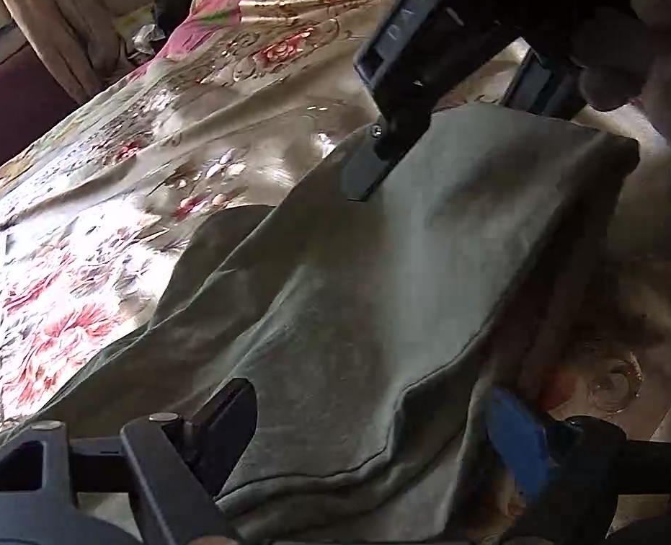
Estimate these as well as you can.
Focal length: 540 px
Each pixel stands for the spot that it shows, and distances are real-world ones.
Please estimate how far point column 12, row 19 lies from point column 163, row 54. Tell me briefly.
Looks like 145.6 centimeters.
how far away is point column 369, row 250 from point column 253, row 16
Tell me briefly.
Somewhere around 77.7 centimeters.
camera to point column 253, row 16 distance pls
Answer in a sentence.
Point column 253, row 16 sits about 87.2 centimeters away.
